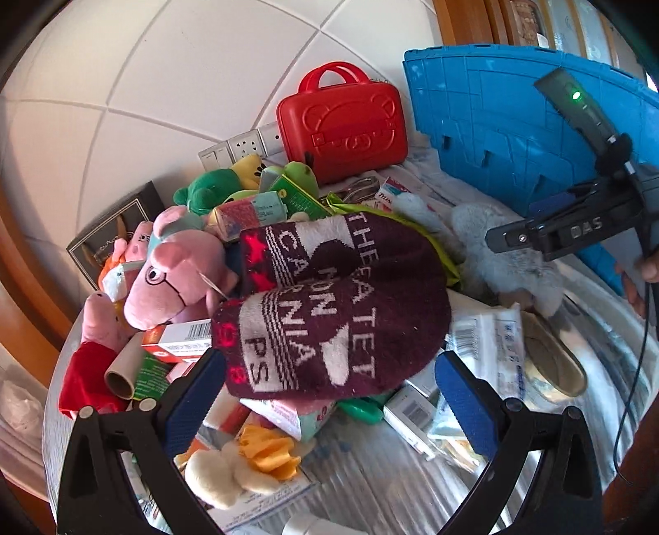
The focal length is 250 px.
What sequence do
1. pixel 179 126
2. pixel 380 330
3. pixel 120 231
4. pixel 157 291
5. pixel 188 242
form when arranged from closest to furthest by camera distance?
pixel 380 330 < pixel 157 291 < pixel 188 242 < pixel 120 231 < pixel 179 126

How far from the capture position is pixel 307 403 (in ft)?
0.552

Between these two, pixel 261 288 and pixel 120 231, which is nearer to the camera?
pixel 261 288

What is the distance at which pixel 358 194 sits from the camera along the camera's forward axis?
36.8 centimetres

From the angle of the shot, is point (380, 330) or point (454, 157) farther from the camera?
point (454, 157)

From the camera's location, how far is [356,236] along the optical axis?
0.713 feet

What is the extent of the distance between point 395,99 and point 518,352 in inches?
22.84

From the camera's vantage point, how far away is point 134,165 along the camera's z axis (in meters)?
0.452

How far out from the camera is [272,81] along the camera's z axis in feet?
1.619

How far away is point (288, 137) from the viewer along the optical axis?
1.650 ft

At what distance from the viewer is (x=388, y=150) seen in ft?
1.798

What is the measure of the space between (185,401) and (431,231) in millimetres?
236

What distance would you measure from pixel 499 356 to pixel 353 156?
52.3cm

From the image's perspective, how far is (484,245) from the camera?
0.639 ft

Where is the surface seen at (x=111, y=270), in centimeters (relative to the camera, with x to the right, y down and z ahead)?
(-32.6, -1.1, 27.5)

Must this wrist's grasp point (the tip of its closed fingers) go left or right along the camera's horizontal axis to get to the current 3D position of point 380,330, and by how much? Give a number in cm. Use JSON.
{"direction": "right", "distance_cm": 3.4}

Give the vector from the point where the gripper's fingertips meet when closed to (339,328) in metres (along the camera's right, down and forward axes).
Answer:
(0.007, -0.002, 0.033)

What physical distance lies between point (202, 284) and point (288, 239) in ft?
0.304

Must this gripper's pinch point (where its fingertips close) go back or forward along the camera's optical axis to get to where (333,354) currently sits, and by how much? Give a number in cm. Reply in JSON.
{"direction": "forward", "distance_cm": 3.2}

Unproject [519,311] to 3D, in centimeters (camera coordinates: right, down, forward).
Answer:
(15.3, 2.7, 15.9)

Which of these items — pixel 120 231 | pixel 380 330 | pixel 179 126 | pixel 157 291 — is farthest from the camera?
pixel 179 126

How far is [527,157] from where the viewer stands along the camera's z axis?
247 mm

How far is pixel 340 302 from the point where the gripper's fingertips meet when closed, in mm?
40

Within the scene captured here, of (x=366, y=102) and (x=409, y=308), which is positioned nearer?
(x=409, y=308)

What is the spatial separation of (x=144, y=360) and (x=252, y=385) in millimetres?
174

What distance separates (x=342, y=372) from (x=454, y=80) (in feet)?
1.555

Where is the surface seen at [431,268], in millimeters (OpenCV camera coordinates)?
(82, -8, 192)
